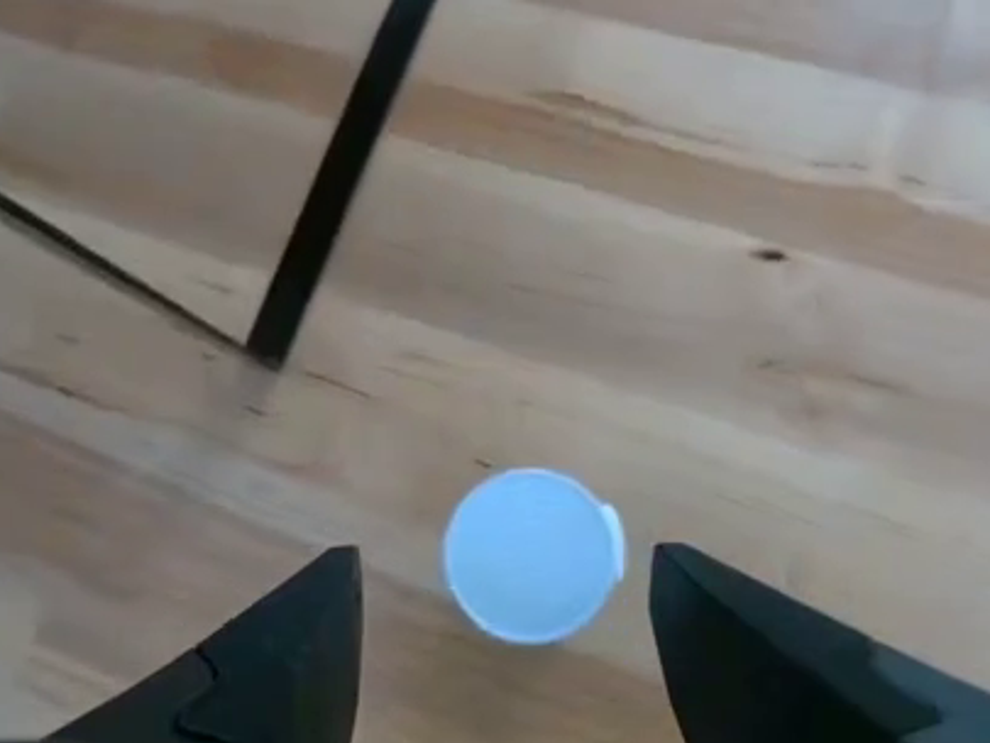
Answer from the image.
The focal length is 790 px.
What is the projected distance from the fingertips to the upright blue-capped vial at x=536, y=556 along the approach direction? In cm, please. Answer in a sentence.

Counting only the direction the gripper points, the upright blue-capped vial at x=536, y=556 is ahead of the jaw tips by 0.9 centimeters.

